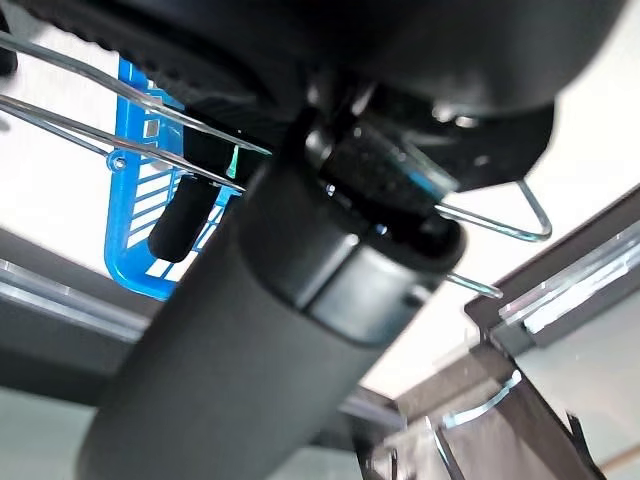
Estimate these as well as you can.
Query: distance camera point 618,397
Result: 0.810 m
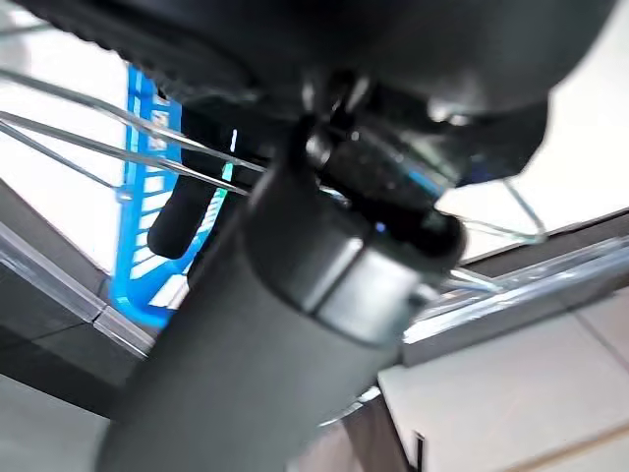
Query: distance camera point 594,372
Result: 0.820 m
